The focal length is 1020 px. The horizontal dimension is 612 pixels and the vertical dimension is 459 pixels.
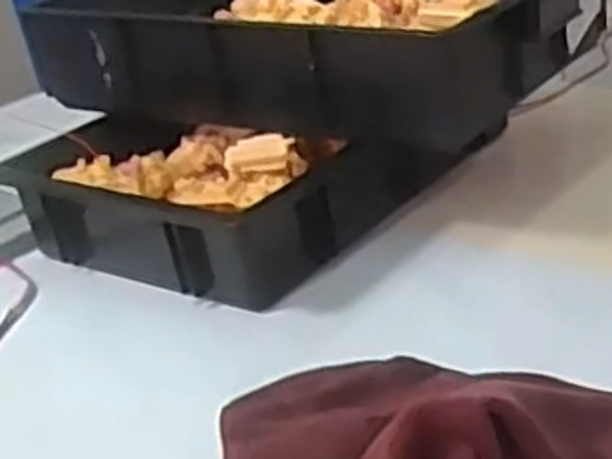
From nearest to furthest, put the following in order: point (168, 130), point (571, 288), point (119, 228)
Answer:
point (571, 288), point (119, 228), point (168, 130)

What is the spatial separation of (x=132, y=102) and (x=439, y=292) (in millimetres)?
374

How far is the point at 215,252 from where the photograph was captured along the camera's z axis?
2.676 ft

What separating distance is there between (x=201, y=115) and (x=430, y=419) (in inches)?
21.47

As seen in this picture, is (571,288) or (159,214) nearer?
(571,288)

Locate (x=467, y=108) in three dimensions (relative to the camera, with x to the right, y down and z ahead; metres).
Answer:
(0.136, -0.103, 0.850)

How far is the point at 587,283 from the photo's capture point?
76.5 cm

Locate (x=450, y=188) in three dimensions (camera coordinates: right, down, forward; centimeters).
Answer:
(13.7, -3.9, 95.5)

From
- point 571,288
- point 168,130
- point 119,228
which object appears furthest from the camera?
point 168,130

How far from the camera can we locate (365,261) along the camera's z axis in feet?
2.79

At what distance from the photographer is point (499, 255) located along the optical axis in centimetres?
82.8

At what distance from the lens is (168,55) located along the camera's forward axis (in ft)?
3.00

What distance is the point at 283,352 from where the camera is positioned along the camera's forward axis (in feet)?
2.44

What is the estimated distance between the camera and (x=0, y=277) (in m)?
0.93

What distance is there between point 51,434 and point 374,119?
34.2cm

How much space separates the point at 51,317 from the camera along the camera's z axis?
0.85 metres

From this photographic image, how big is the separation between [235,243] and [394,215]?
163mm

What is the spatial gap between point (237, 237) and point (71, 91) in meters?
0.30

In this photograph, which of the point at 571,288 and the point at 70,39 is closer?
the point at 571,288

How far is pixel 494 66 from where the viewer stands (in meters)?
0.83

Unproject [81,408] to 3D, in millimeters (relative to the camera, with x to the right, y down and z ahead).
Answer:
(-147, 120, 725)

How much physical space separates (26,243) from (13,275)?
0.07 meters
